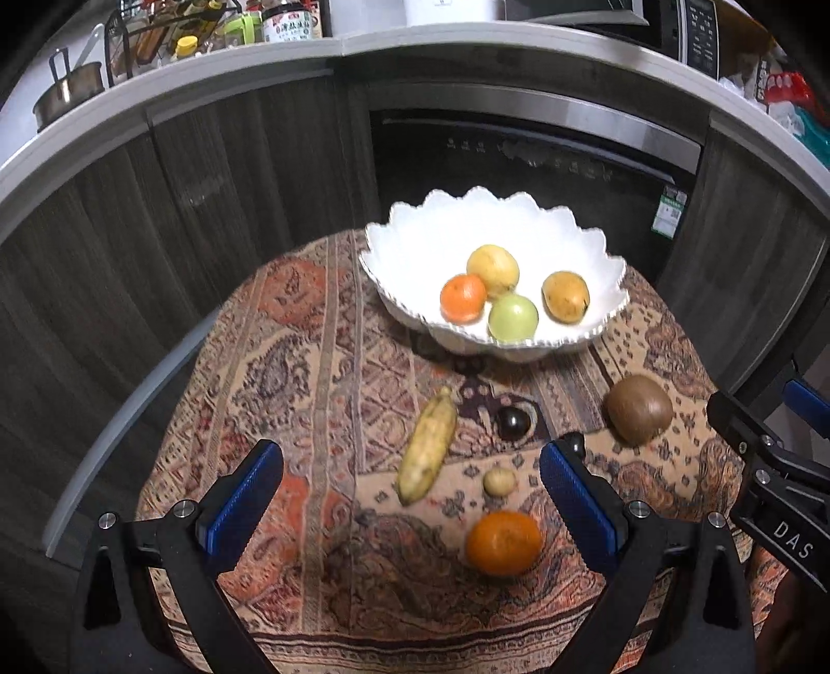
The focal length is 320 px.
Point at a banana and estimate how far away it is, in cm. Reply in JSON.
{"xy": [427, 453], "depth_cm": 21.5}
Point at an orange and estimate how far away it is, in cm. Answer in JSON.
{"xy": [503, 542], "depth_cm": 15.9}
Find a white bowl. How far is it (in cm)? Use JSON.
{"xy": [424, 251], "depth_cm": 38.0}
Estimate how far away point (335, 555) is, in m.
0.18
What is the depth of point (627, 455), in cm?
21.6
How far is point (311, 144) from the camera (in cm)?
47.7
